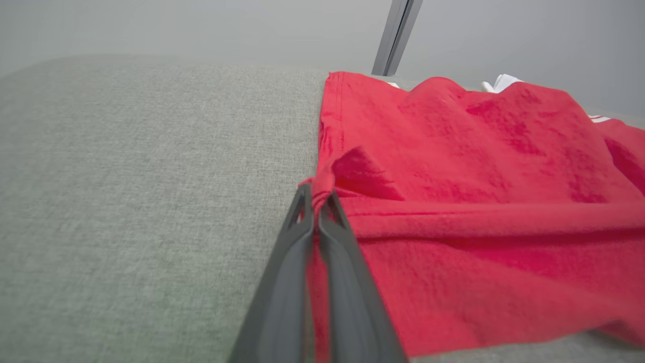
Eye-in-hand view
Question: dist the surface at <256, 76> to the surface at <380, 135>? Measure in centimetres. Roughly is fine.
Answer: Approx. 15cm.

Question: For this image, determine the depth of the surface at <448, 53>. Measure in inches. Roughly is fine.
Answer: Approx. 23in.

